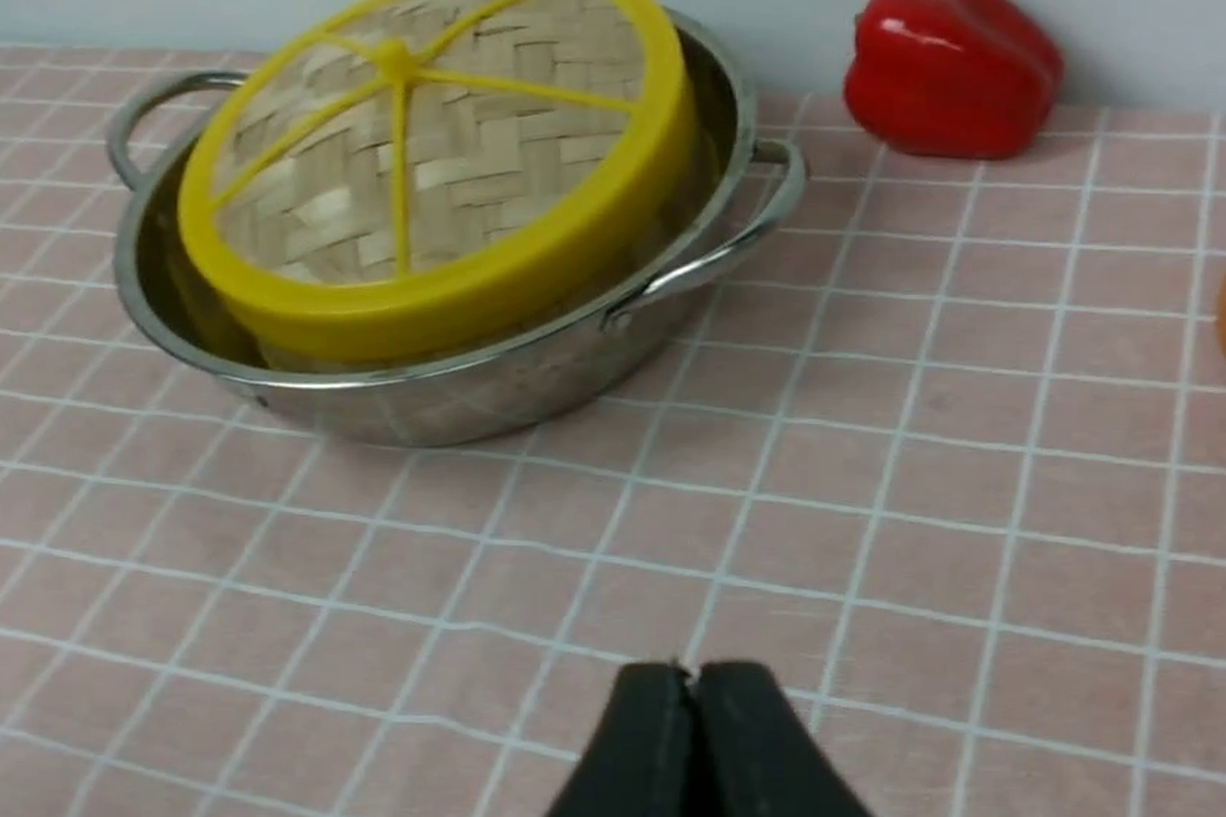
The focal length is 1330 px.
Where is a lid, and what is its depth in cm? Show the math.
Pixel: (440, 156)
Opposite edges: (189, 255), (684, 72)
Span in the image = sqrt((684 - 189)^2 + (255 - 72)^2) = 528 px
Actual span: about 21.3 cm
Distance from the camera = focal length * actual span / span in the image = 1330 * 21.3 / 528 = 53.7 cm
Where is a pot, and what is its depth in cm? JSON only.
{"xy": [461, 398], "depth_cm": 49.8}
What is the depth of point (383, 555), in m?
0.519
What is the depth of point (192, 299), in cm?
57.3
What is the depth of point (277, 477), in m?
0.566
